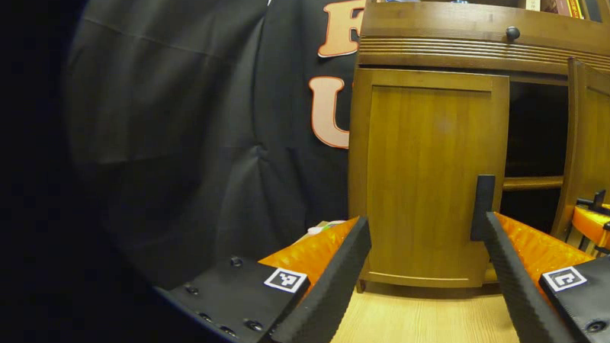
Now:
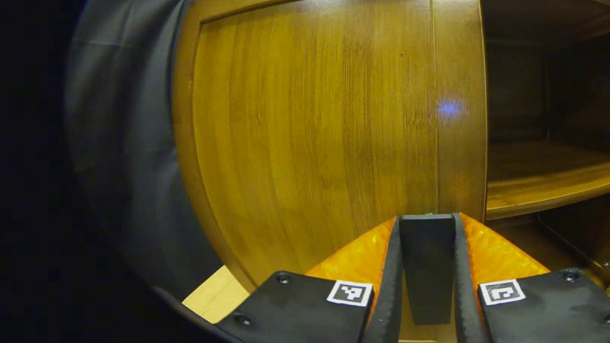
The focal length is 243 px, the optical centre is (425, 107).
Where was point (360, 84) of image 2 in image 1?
[466, 129]
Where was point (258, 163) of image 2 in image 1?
[413, 159]
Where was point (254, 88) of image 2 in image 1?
[415, 126]
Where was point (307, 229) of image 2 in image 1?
[430, 190]
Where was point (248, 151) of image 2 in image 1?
[407, 153]
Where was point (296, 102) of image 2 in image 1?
[438, 134]
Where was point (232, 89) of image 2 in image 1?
[402, 125]
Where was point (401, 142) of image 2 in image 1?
[479, 152]
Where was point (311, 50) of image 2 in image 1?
[446, 113]
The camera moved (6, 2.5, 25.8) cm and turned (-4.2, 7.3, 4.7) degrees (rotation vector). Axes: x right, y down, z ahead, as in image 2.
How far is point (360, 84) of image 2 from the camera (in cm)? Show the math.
In image 1: (466, 129)
Lens distortion: small
Without the rotation = (466, 129) rotated by (4.2, -7.3, -4.7) degrees = (436, 109)
Shift in x = 436 - 360 = 76 px
Pixels from centre = 436 - 425 = 11 px
Depth = (focal length × move right - pixels from centre × move ahead) / shift = (243 × 6 - 11 × 25.8) / 76 = (1458 - 283.8) / 76 = 1174.2 / 76 = 15.5 cm
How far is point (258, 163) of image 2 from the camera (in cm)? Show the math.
In image 1: (413, 159)
Lens distortion: too large to triangulate
Depth by eye ≈ 15.0 cm
